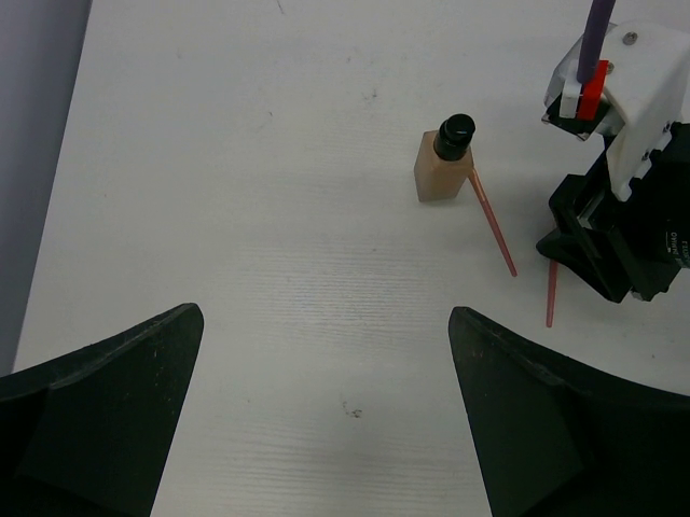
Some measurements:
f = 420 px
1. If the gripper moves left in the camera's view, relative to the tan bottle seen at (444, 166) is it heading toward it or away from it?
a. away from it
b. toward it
a
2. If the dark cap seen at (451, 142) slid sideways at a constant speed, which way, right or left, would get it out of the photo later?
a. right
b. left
b
